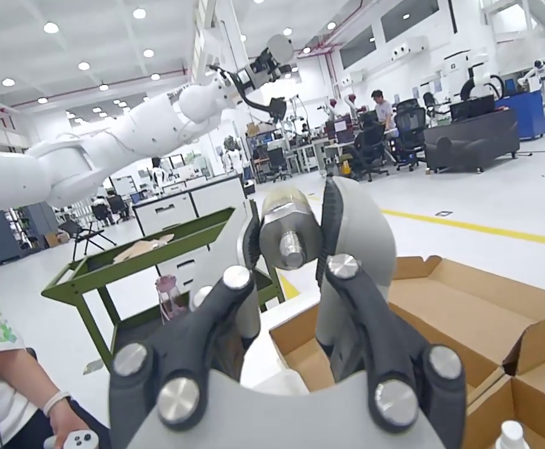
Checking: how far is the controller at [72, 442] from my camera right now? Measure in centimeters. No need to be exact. It's roughly 68 centimeters from the lens.
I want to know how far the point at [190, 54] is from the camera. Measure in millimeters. It's 5912 millimeters away.
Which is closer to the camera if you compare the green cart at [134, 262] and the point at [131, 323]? It looks like the green cart at [134, 262] is nearer.
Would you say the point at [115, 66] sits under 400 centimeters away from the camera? No.
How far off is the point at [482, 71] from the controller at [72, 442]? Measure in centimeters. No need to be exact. approx 440 centimeters
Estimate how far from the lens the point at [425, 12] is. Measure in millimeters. I'd say 4653 millimeters.
